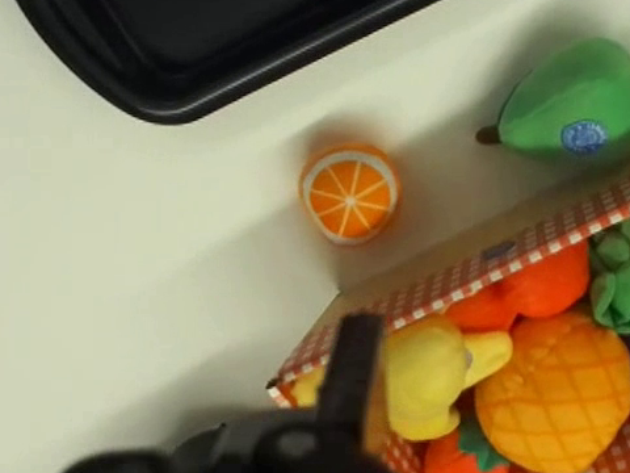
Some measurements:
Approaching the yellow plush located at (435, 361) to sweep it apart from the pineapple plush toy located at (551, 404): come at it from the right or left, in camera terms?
right
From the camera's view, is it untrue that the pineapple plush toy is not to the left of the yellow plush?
no
